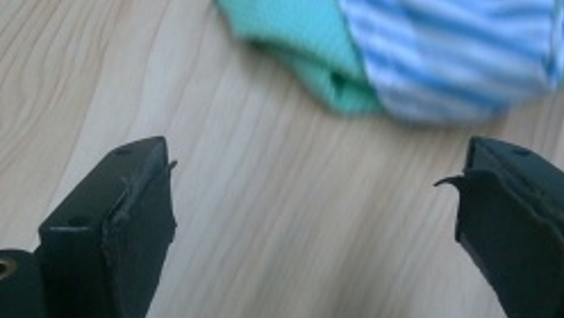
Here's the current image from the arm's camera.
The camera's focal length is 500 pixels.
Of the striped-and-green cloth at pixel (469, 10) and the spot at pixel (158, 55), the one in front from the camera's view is the striped-and-green cloth at pixel (469, 10).
